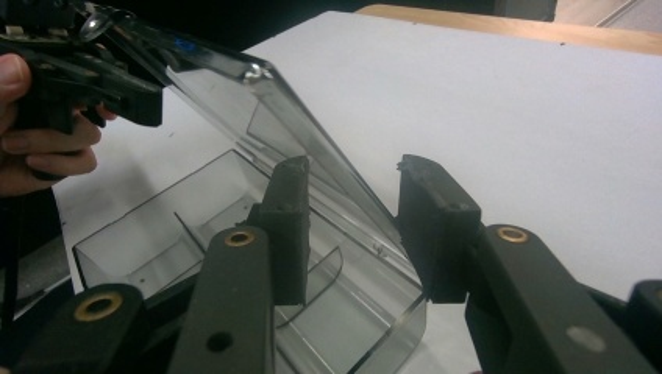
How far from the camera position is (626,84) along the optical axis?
28.7 cm

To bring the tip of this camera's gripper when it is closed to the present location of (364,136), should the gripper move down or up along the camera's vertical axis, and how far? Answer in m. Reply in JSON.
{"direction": "up", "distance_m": 0.053}

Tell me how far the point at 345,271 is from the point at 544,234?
121mm

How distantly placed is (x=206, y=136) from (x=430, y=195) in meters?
0.335

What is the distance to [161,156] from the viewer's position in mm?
358

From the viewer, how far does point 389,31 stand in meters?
0.493

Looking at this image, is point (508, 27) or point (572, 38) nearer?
point (572, 38)

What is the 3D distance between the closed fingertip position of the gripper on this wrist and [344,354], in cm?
10.0

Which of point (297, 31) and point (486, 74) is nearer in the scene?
point (486, 74)

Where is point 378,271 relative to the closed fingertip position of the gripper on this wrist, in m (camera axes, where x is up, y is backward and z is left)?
(-0.045, -0.093, -0.020)

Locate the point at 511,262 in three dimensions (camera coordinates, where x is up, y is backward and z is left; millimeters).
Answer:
(-14, -62, -33)

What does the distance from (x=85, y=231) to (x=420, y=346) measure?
11.38 inches

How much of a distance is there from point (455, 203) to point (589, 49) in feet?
1.259

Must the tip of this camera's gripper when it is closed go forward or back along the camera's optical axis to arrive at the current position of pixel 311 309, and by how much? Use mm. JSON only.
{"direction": "forward", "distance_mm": 82}

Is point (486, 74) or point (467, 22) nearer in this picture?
point (486, 74)

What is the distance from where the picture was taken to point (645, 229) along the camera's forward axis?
0.625 feet

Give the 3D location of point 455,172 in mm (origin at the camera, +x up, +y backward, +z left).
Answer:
(11, -255, -94)

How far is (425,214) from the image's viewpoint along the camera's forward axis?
0.081 m

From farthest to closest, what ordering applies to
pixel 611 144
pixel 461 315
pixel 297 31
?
1. pixel 297 31
2. pixel 611 144
3. pixel 461 315

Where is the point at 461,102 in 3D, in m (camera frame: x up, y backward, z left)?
(0.080, -0.321, -0.124)

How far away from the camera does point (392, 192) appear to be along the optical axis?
252 millimetres

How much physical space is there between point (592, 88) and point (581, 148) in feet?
0.291

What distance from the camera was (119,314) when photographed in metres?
0.053

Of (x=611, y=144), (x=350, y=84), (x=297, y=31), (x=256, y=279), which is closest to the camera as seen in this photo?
(x=256, y=279)

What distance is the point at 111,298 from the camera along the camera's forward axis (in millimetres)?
57

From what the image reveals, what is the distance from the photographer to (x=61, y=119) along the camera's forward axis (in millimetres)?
230

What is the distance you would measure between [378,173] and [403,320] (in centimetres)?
14.8
